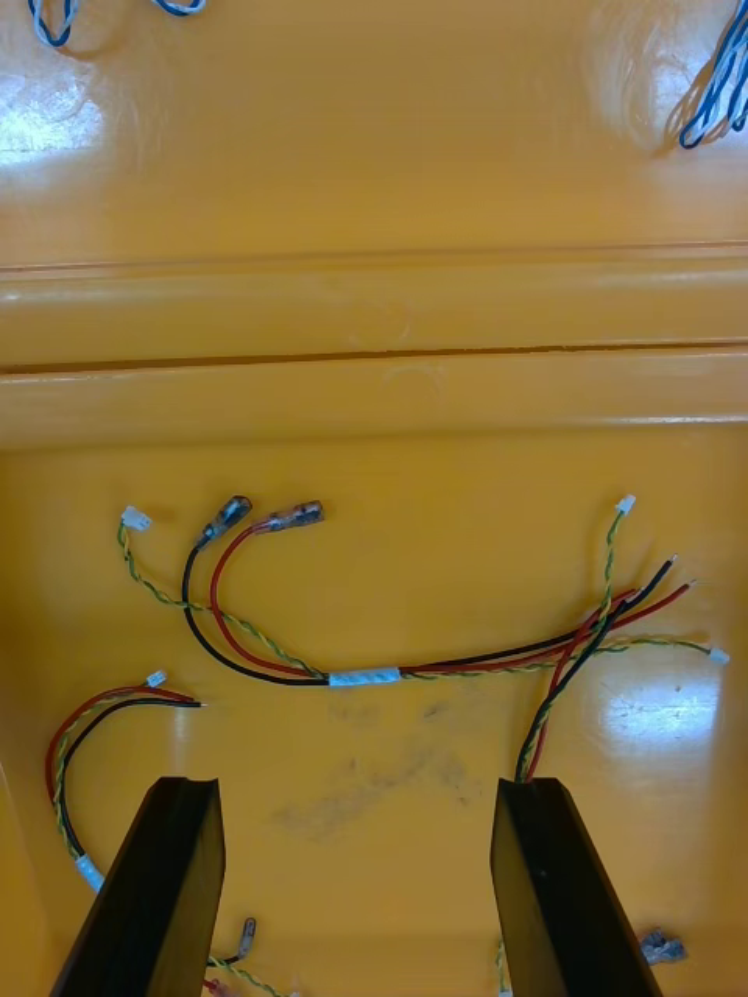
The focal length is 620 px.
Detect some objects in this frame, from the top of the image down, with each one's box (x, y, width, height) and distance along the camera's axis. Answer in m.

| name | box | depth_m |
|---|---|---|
| red and black wire harness | [181, 511, 509, 176] | 0.209 |
| red and black wire harness | [44, 684, 159, 174] | 0.223 |

